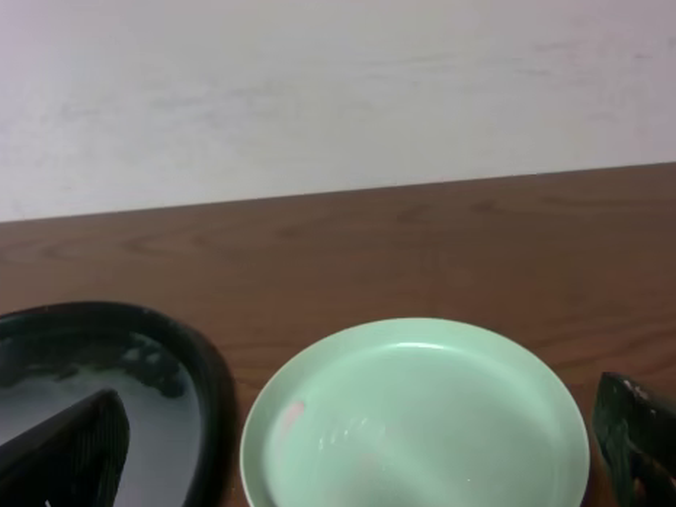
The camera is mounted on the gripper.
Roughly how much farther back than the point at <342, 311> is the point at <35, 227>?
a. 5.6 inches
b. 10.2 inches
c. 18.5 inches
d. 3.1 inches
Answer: b
